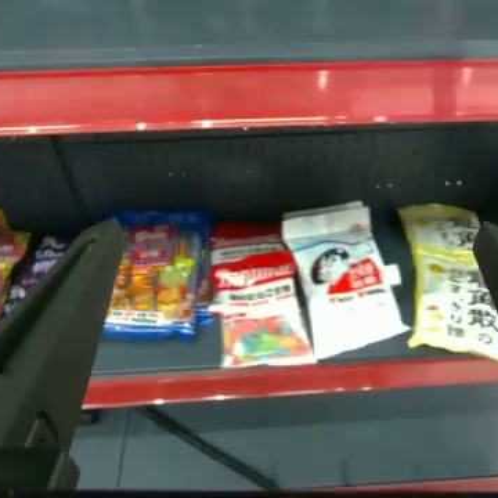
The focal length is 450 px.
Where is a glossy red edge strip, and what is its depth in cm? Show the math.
Pixel: (316, 94)
Endpoints: (267, 65), (269, 126)
Size in pixels = √((269 − 267)² + (126 − 65)²) = 61 px
True size ≈ 4.0 cm
Distance from the camera = focal length × true size / size in pixels = 450 × 4.0 / 61 = 29.5 cm
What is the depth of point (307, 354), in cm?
61.8
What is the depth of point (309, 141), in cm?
70.2
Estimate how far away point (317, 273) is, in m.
0.66
